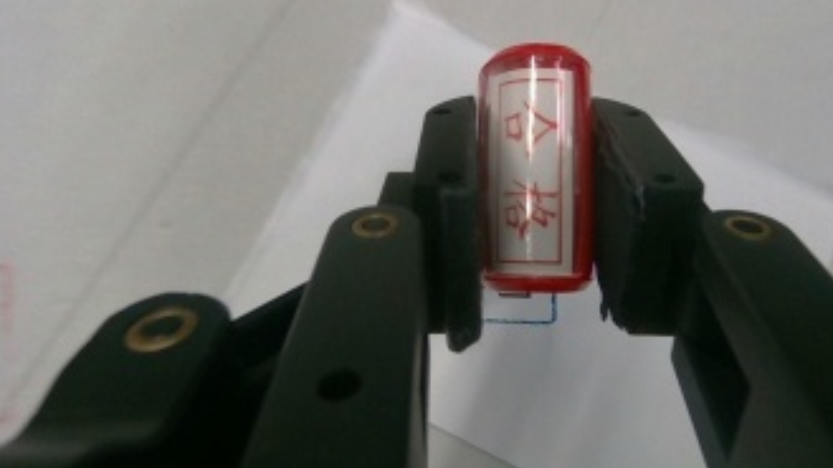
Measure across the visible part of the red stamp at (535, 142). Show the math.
Physical span: about 4.8 cm
Endpoints: (535, 44), (535, 292)
Span in the image = 292 - 44 = 248 px
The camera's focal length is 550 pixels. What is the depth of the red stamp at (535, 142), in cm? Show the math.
Distance from the camera = focal length * physical span / span in the image = 550 * 4.8 / 248 = 10.6 cm
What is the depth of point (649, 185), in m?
0.082
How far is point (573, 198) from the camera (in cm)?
10.4
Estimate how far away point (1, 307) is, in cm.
15.1
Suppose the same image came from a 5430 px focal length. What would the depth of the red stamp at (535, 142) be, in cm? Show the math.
Distance from the camera = focal length * physical span / span in the image = 5430 * 4.8 / 248 = 105.1 cm
